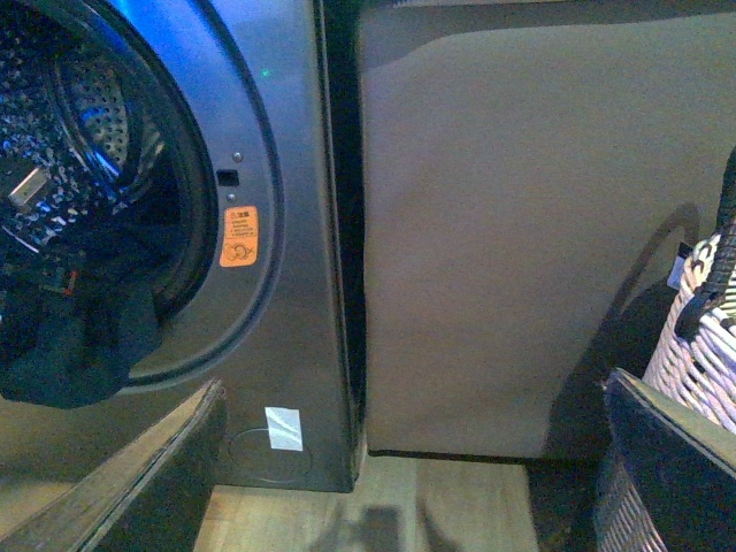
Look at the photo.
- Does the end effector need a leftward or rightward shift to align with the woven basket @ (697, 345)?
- Right
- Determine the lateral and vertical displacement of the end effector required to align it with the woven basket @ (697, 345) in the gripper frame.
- 0.211 m to the right and 0.119 m down
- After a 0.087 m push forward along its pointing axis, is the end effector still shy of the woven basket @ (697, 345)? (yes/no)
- Yes
